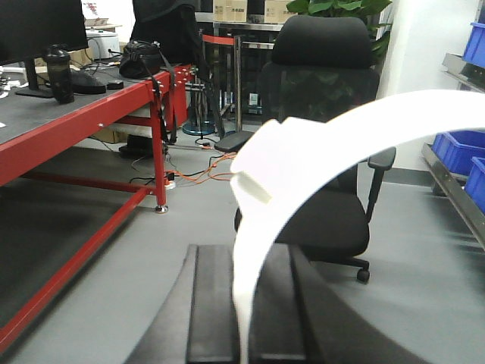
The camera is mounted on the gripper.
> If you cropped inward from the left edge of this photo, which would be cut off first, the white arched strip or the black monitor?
the black monitor
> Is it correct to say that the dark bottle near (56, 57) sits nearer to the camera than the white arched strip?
no
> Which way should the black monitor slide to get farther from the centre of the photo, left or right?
left
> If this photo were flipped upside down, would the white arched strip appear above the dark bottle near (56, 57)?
yes
